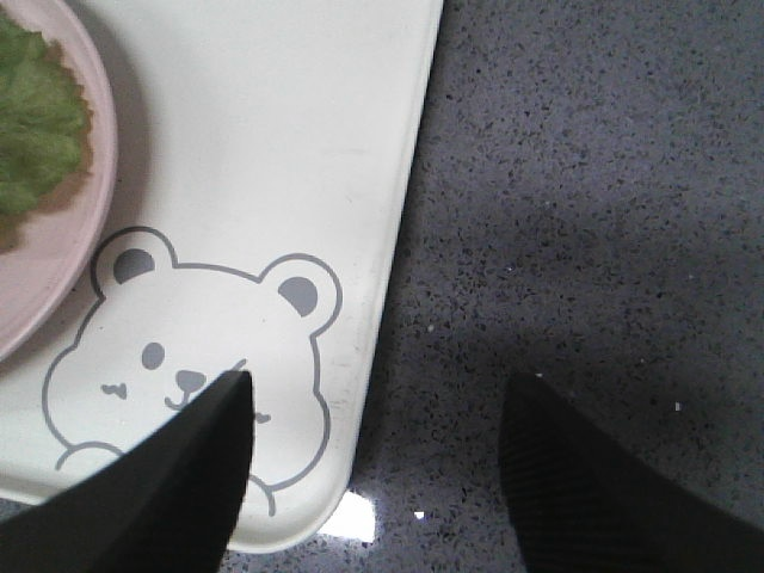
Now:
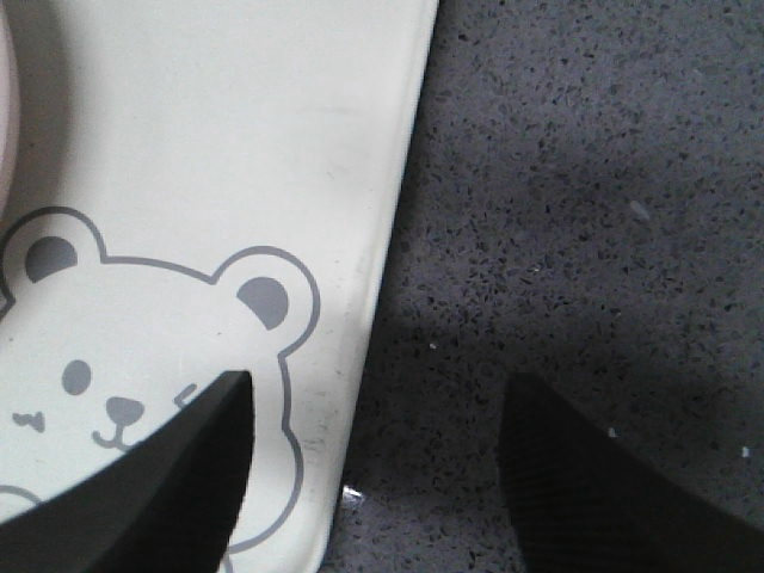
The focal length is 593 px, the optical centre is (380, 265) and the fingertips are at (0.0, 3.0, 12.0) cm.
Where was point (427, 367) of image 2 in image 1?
[426, 345]
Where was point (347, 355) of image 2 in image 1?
[363, 335]
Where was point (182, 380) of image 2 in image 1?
[235, 356]
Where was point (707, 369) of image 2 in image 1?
[645, 343]
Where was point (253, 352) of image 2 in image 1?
[290, 334]
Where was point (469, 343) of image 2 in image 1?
[458, 326]
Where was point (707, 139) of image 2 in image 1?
[638, 168]
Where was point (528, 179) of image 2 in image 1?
[501, 201]
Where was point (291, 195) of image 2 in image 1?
[319, 214]
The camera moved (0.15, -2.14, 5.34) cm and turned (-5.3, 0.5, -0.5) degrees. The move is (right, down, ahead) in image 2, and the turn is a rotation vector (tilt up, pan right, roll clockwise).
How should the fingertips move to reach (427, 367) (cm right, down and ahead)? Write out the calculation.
In image 1: (426, 345)
Lens distortion: small
With the camera's turn undone = (426, 345) rotated by (5.3, -0.5, 0.5) degrees = (420, 290)
Parallax in y = 290 - 367 = -77 px
Pixels from centre = 290 - 265 = 25 px
Depth = (focal length · move down - pixels from centre · move ahead) / parallax = (593 · (-2.14) - 25 · 5.34) / (-77) = (-1269.02 - 133.5) / (-77) = -1402.52 / (-77) = 18.2 cm
Right of the camera = (x - centre x) · depth / focal length = (427 - 380) · 18.2 / 593 = 1.4 cm
Down from the camera = (y - centre y) · depth / focal length = (367 - 265) · 18.2 / 593 = 3.1 cm
From the fingertips = (right, down, depth) - fingertips = (1.4, 3.1, 18.2) - (0.0, 3.0, 12.0) = (1.4, 0.1, 6.2) cm
Is that point where the fingertips would close? no
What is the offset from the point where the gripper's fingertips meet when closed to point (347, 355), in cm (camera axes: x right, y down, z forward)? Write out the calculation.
In image 1: (363, 335)
Lens distortion: small
With the camera's turn undone = (363, 335) rotated by (5.3, -0.5, 0.5) degrees = (358, 280)
Parallax in y = 280 - 355 = -75 px
Pixels from centre = 280 - 265 = 15 px
Depth = (focal length · move down - pixels from centre · move ahead) / parallax = (593 · (-2.14) - 15 · 5.34) / (-75) = (-1269.02 - 80.1) / (-75) = -1349.12 / (-75) = 18.0 cm
Right of the camera = (x - centre x) · depth / focal length = (347 - 380) · 18.0 / 593 = -1.0 cm
Down from the camera = (y - centre y) · depth / focal length = (355 - 265) · 18.0 / 593 = 2.7 cm
From the fingertips = (right, down, depth) - fingertips = (-1.0, 2.7, 18.0) - (0.0, 3.0, 12.0) = (-1.0, -0.3, 6.0) cm
Is that point where the fingertips would close? no
